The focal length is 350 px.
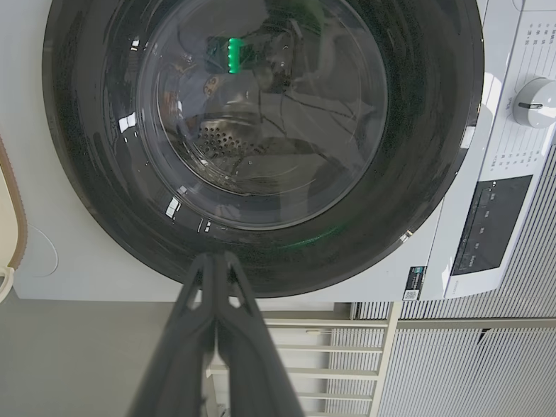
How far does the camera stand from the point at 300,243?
0.43 meters

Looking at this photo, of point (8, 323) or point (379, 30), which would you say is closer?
point (379, 30)

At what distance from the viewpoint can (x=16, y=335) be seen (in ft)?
1.74

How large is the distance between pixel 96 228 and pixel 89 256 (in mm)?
53

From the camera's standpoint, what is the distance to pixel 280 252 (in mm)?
437

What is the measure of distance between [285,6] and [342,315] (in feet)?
5.22

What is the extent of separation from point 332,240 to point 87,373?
718 millimetres

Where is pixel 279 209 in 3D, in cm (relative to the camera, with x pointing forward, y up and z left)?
(45.6, -0.2, -0.2)

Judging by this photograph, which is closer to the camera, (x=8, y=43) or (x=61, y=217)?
(x=8, y=43)

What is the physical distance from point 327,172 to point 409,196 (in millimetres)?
96

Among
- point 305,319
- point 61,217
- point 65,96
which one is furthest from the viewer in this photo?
point 305,319

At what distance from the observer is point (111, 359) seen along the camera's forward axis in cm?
89.8

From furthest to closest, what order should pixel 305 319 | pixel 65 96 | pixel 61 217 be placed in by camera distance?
1. pixel 305 319
2. pixel 61 217
3. pixel 65 96

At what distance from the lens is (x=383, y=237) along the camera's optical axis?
1.373 ft

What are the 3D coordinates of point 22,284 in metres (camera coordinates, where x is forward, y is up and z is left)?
(0.500, -0.126, 0.412)

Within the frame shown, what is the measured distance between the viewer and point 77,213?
0.44m

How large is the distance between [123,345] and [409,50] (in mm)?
1030

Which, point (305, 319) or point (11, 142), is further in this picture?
point (305, 319)

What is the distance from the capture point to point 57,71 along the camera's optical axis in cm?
31.9

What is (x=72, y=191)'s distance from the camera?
424 millimetres

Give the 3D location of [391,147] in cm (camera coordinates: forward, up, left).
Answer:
(39.9, 6.6, -12.3)

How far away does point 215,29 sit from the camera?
369 mm

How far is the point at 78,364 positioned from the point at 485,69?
2.968 feet
